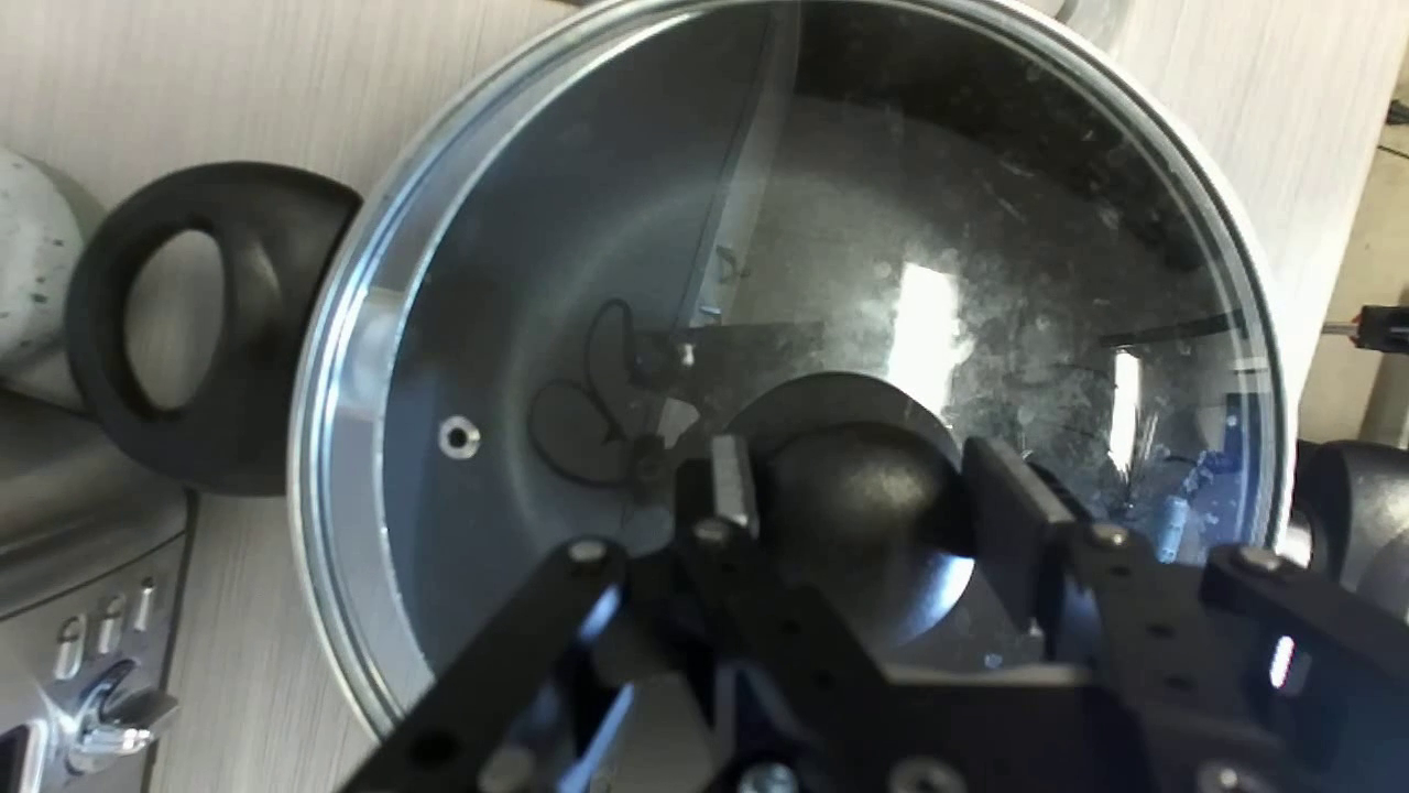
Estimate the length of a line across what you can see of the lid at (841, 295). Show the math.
Real size ≈ 23.3 cm
Edge pixels: (296, 409), (1235, 213)
Apparent size = √((1235 − 296)² + (409 − 213)²) = 959 px
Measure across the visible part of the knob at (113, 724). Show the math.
Real size ≈ 2.2 cm
Edge pixels: (85, 696), (140, 751)
Apparent size = √((140 − 85)² + (751 − 696)²) = 78 px
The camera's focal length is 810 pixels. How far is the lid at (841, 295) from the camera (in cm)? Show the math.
Depth = focal length × real size / apparent size = 810 × 23.3 / 959 = 19.7 cm
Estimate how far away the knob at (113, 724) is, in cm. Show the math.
Depth = focal length × real size / apparent size = 810 × 2.2 / 78 = 22.8 cm
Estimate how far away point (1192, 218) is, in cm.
20.1
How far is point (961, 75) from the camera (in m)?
0.199
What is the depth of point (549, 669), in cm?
9.5
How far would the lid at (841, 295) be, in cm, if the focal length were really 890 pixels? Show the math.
Depth = focal length × real size / apparent size = 890 × 23.3 / 959 = 21.6 cm
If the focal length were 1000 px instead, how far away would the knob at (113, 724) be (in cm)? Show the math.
Depth = focal length × real size / apparent size = 1000 × 2.2 / 78 = 28.2 cm
